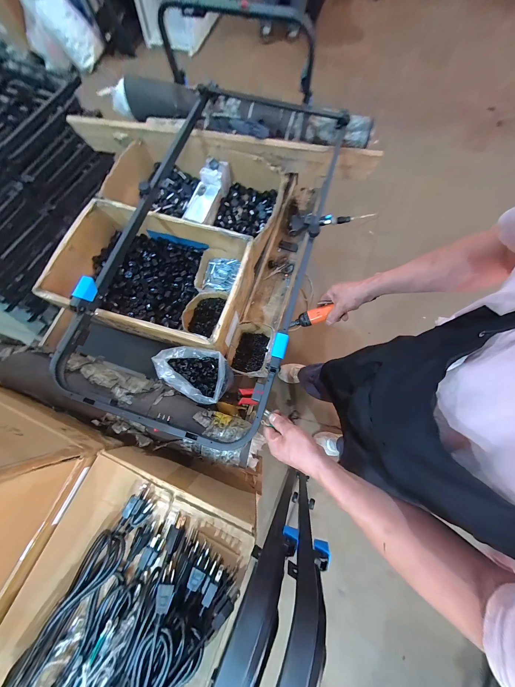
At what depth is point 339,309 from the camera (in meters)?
0.58

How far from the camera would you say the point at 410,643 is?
1.09 m

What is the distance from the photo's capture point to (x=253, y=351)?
765mm

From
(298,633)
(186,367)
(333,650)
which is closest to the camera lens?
(298,633)

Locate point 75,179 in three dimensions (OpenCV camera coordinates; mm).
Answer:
(-1279, -1149, 1642)

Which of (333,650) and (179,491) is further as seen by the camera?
(333,650)

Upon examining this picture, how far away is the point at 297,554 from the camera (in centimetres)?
44.3

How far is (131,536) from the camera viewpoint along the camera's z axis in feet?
1.41

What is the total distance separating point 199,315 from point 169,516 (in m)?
0.53

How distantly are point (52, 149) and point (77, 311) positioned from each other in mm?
1667

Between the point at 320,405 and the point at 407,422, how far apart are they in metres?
1.12

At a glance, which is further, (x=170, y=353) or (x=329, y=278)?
(x=329, y=278)

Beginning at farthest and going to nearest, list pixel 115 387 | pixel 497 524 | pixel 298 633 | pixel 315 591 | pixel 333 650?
pixel 333 650 > pixel 115 387 > pixel 315 591 > pixel 298 633 > pixel 497 524

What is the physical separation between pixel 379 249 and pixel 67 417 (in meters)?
1.80

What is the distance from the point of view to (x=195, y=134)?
827 millimetres

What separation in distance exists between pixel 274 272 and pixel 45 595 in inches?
37.39

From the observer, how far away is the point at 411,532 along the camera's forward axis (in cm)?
33.2

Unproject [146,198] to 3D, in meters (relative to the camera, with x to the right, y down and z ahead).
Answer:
(-0.323, -0.420, 0.680)

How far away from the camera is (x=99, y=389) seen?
52.9cm

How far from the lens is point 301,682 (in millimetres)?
287

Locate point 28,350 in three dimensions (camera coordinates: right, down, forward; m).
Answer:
(-0.579, 0.017, 0.592)

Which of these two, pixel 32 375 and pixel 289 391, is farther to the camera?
pixel 289 391

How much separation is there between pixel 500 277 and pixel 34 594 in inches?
39.13
